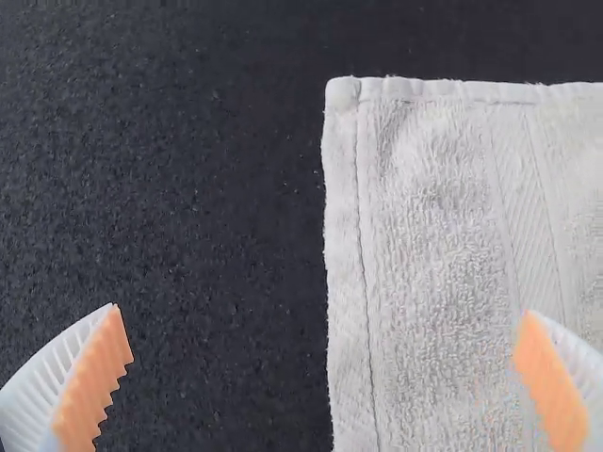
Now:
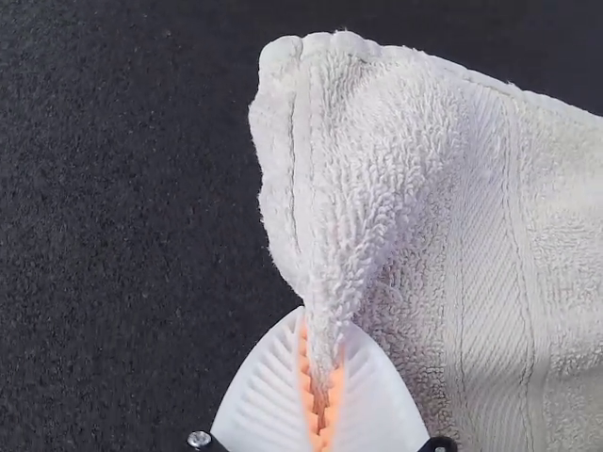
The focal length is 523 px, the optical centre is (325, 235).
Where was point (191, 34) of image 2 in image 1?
[240, 97]
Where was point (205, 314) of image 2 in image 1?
[245, 419]
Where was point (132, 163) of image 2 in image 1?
[172, 250]
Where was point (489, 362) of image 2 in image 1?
out of view
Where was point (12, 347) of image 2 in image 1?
hidden
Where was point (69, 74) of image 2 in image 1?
[105, 137]
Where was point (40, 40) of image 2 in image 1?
[76, 92]
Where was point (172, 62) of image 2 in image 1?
[218, 131]
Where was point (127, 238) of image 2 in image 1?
[166, 333]
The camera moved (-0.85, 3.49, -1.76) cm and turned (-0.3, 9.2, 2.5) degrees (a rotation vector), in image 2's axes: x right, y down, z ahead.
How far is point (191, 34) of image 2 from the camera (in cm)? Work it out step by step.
In image 1: (240, 97)
Lens distortion: too large to triangulate
Depth: about 20.6 cm
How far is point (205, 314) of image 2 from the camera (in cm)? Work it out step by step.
In image 1: (245, 419)
Lens distortion: too large to triangulate
Depth: about 17.3 cm
